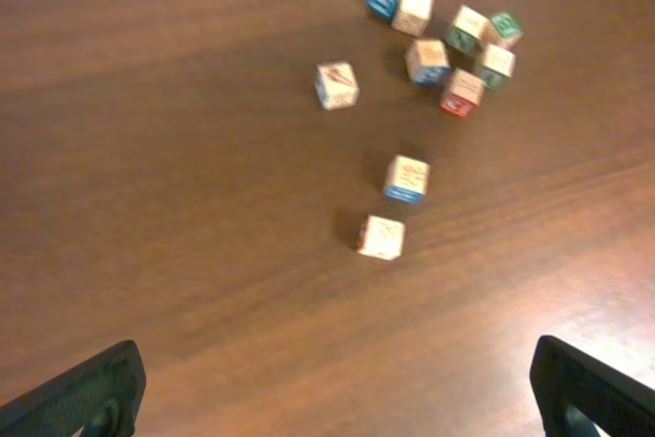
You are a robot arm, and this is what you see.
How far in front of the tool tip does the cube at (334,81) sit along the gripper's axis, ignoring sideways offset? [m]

0.326

